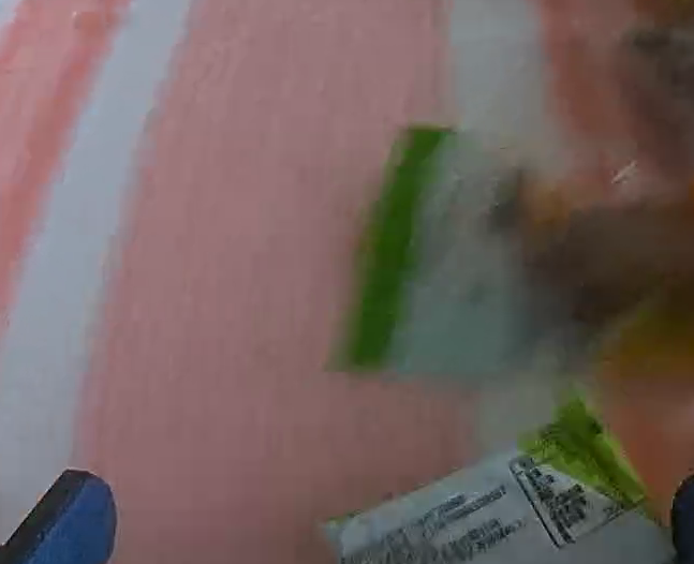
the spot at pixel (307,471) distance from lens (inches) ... 5.2
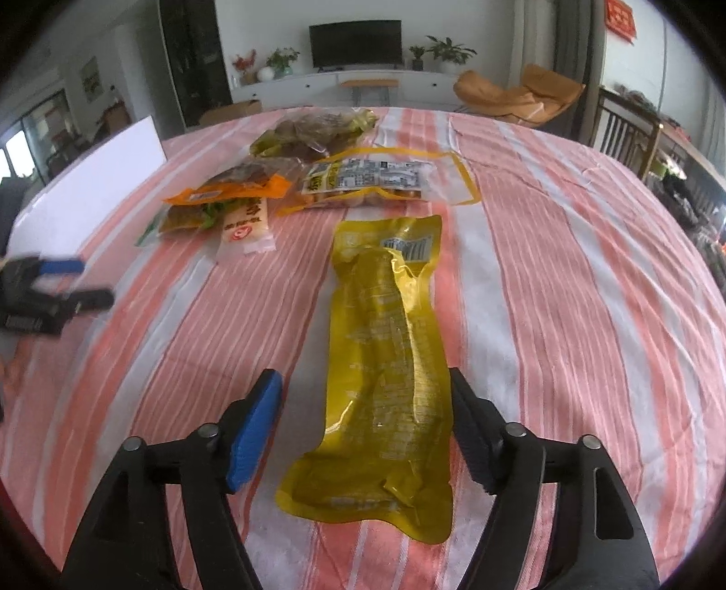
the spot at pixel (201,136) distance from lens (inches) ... 17.8
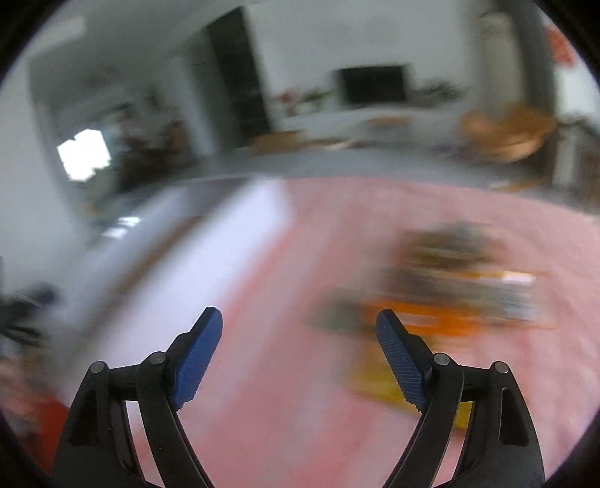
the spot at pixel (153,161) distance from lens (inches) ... 141.0
